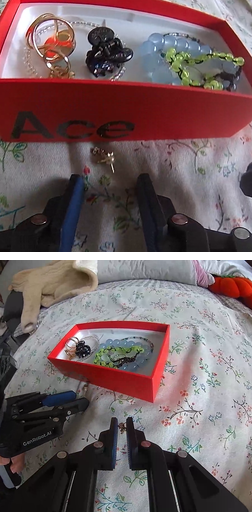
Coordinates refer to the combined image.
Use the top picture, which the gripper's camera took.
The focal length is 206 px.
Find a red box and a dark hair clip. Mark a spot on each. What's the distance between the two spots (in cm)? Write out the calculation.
Red box: at (140, 115), depth ~ 10.8 cm
Dark hair clip: at (109, 53), depth ~ 10.2 cm
Offset in the image plane ~ 3.6 cm
Depth offset = 10.8 - 10.2 = 0.6 cm
Distance = sqrt(offset in the image plane**2 + depth offset**2) = sqrt(3.6**2 + 0.6**2) = 3.6 cm
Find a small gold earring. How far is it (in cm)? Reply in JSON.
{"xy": [103, 156], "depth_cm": 12.9}
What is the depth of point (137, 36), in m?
0.138
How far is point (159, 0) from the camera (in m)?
0.137
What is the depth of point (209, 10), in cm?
35.1
